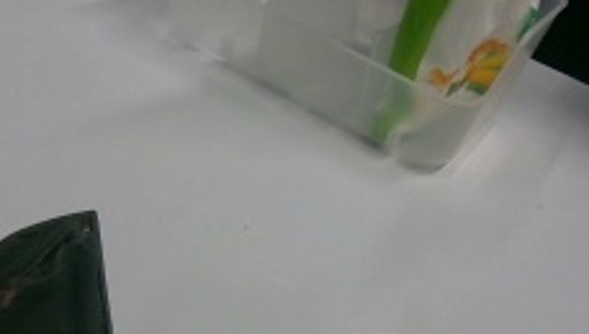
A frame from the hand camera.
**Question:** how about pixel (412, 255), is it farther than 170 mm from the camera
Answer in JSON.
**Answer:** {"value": true}

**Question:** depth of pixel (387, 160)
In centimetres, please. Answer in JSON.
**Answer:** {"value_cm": 33.0}

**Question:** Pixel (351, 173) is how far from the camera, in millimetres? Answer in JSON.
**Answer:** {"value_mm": 310}

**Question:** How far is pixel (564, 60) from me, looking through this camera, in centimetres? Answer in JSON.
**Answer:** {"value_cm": 56.3}

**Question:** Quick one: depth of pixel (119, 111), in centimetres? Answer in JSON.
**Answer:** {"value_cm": 31.1}

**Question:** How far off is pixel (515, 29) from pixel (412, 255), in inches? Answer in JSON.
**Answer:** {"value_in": 6.1}

